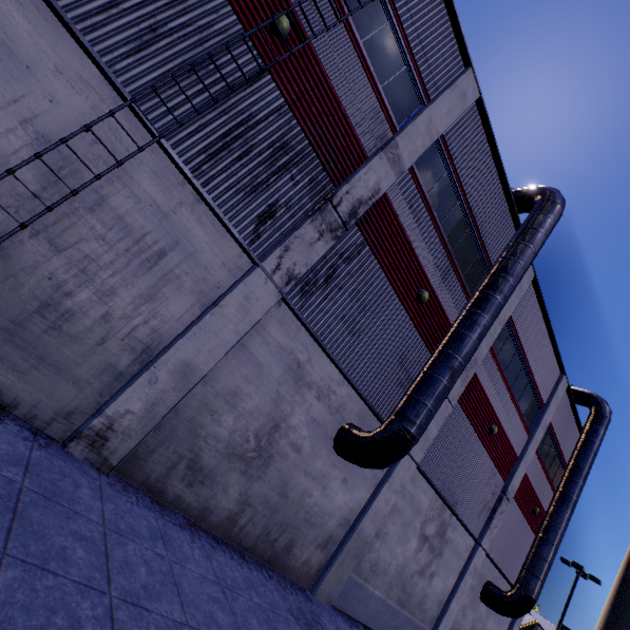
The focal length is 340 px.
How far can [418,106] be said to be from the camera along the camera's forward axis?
10211mm

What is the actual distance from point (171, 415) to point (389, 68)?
34.8 ft

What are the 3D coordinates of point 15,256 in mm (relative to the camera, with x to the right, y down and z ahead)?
(-4752, -923, 5441)

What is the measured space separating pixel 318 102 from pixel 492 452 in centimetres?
1539

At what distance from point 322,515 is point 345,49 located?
1249 cm

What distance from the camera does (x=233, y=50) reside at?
692 centimetres

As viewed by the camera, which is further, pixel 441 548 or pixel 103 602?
pixel 441 548

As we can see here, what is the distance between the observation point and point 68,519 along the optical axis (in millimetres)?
4430

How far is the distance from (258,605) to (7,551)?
490 cm

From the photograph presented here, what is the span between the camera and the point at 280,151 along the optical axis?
774cm

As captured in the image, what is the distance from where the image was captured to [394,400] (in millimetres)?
10923

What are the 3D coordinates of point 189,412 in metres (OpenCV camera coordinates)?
(-2.67, 2.07, 7.27)

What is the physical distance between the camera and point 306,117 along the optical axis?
8013mm

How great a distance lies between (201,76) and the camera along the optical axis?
21.8 feet

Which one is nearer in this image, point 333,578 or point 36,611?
point 36,611

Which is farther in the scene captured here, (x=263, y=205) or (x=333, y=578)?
(x=333, y=578)

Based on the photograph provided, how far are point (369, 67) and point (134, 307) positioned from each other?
8.41 m

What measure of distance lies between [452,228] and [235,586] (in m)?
11.7

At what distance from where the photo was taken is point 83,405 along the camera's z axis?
20.3ft

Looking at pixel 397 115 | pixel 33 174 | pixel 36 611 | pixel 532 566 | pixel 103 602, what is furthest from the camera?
pixel 532 566

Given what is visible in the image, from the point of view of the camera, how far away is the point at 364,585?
36.5ft

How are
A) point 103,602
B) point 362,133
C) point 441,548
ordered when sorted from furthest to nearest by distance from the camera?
point 441,548, point 362,133, point 103,602

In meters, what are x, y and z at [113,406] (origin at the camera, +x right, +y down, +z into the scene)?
(-3.69, 1.68, 6.27)
